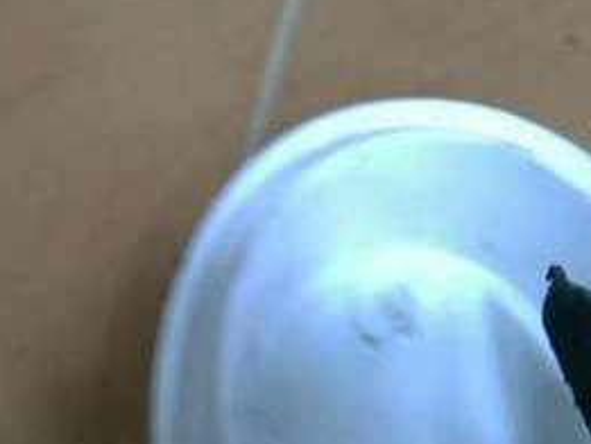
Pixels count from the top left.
Q: What's the camera depth reading for the white disc seen at x=454, y=438? Tell me briefly.
A: I'd estimate 14.5 cm.
Q: how far is pixel x=347, y=331 from the white disc seen at x=454, y=438 in real life
Tell me briefly.
A: Somewhere around 2.5 cm.
Q: Which is nearer to the camera, would you say: pixel x=161, y=152 or pixel x=422, y=417? Tell me briefly.
A: Pretty sure it's pixel x=422, y=417.
Q: Looking from the camera, how much further away is pixel x=347, y=331 than pixel x=571, y=365? Tell me briefly.
A: The gap is 2.6 cm.
